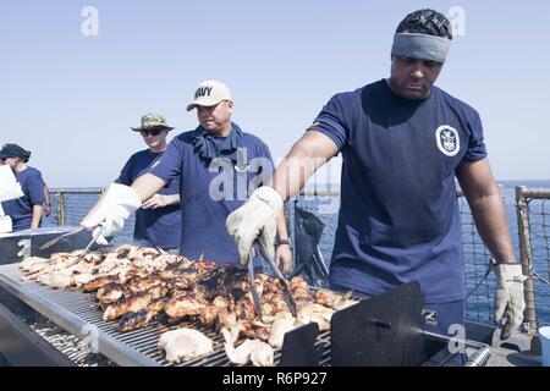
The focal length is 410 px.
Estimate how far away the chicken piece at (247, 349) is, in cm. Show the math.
Edge pixels: (223, 344), (274, 361)
Real size ≈ 24.2 cm
Size in the image = √((274 - 223)² + (361 - 344)²) = 54 px
Depth = focal length × real size / size in the image = 410 × 24.2 / 54 = 183.7 cm
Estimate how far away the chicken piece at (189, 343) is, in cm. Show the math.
Edge pixels: (160, 350), (210, 338)
Real size ≈ 24.7 cm
Size in the image = √((210 - 160)² + (350 - 338)²) = 51 px
Depth = focal length × real size / size in the image = 410 × 24.7 / 51 = 198.6 cm
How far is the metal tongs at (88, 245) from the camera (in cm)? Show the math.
Edge pixels: (102, 226), (69, 267)
Real size ≈ 42.9 cm
Size in the image = √((102 - 69)² + (267 - 226)²) = 53 px
Depth = focal length × real size / size in the image = 410 × 42.9 / 53 = 331.9 cm
